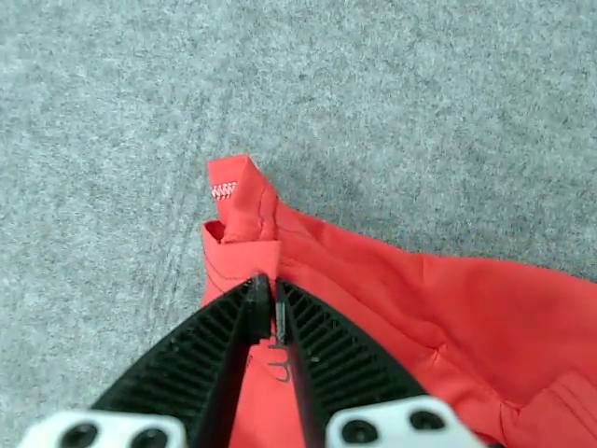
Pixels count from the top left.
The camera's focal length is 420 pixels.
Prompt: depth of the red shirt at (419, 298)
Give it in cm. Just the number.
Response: 20.2

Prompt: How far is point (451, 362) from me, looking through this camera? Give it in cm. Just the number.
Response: 20.5

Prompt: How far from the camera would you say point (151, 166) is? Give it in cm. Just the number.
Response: 24.1

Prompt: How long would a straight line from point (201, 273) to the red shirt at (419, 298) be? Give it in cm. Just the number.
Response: 11.6

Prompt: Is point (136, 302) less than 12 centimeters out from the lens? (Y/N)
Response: N

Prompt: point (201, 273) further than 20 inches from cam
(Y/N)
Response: N

